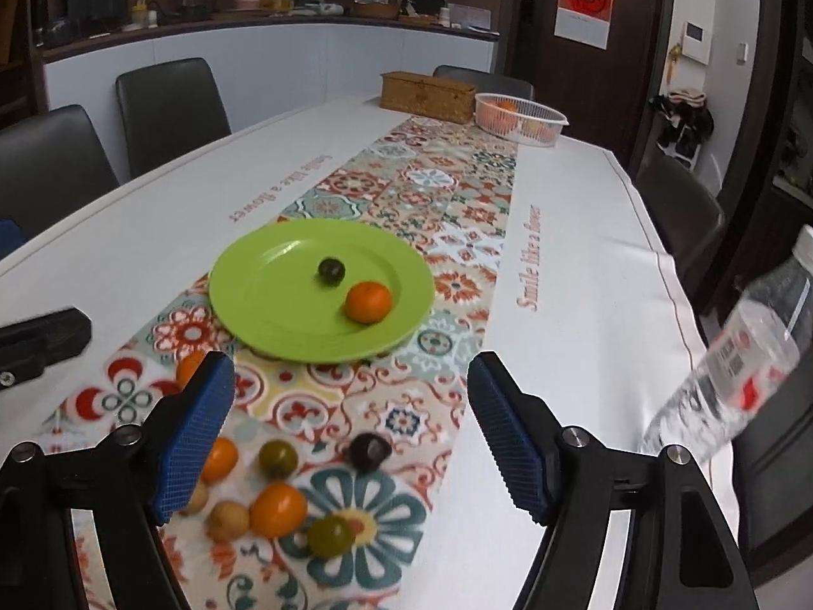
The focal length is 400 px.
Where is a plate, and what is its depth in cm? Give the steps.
Pixel: (269, 297)
Edge pixels: (209, 291), (433, 291)
Apparent size = 433 - 209 = 224 px
Actual size ~ 21.5 cm
Distance from the camera = focal length * actual size / apparent size = 400 * 21.5 / 224 = 38.4 cm
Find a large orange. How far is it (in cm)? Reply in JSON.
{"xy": [223, 458], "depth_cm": 21.7}
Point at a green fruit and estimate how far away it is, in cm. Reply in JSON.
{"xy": [280, 458], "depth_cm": 22.1}
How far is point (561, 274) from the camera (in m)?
0.442
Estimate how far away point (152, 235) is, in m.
0.467
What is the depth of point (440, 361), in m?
0.326
